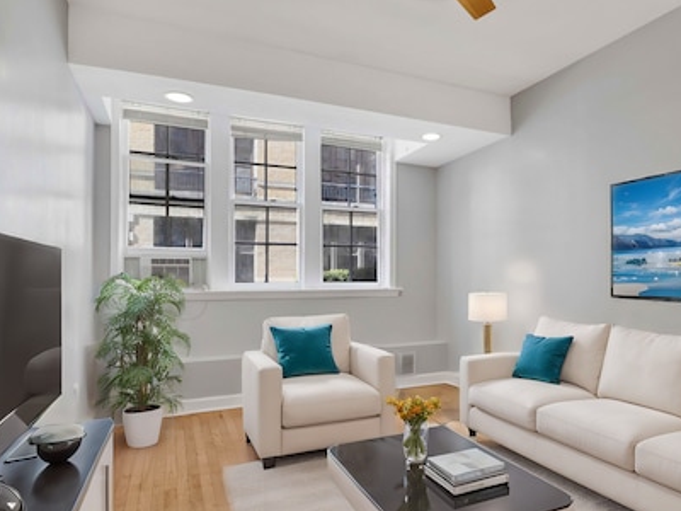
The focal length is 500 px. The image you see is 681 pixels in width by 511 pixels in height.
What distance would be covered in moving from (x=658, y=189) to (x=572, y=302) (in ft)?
3.62

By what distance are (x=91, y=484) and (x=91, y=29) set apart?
9.42ft

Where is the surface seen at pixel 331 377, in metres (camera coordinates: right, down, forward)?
(-0.05, 0.90, 3.66)

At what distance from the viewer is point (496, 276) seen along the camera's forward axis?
476 cm

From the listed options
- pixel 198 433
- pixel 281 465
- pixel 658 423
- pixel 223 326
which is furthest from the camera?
pixel 223 326

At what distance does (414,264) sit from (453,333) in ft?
2.95

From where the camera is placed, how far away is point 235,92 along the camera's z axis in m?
3.81

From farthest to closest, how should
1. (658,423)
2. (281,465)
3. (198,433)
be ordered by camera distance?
1. (198,433)
2. (281,465)
3. (658,423)

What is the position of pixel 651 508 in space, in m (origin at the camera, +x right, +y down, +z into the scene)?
(1.47, 1.19, 2.13)

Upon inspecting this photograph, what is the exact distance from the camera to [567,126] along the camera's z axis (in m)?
3.91

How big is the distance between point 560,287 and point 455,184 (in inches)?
76.2

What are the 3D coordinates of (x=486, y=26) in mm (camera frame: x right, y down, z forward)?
(1015, -1572, 3399)

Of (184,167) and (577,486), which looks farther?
(184,167)

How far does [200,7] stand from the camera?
3383 mm

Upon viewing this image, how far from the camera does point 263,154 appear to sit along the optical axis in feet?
17.0

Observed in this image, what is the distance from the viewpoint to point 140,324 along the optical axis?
12.9 ft

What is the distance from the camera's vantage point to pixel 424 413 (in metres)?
2.12

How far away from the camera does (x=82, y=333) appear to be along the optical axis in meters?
3.73

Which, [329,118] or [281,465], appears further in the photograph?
[329,118]

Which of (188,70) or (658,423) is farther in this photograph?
(188,70)

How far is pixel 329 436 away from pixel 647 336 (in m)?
2.16

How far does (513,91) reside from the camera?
4467 millimetres

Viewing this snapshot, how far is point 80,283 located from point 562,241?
367 centimetres
